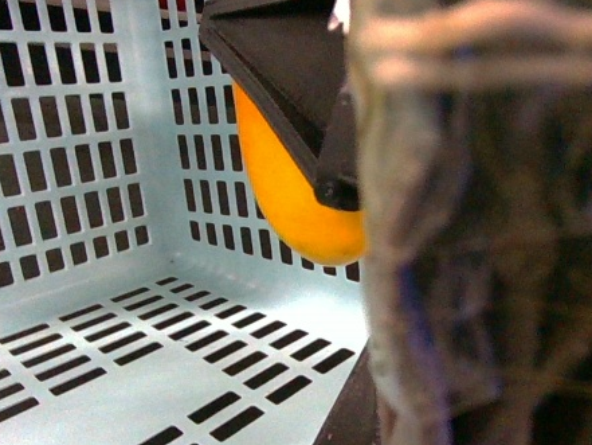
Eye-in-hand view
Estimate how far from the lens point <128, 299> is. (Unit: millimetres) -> 332 mm
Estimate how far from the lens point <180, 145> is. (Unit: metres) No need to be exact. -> 0.33 m
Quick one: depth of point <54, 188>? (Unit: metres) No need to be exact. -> 0.32 m
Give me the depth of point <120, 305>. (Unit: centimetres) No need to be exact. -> 32 cm
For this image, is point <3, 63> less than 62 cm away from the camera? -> Yes
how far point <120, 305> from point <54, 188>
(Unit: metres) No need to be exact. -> 0.08 m
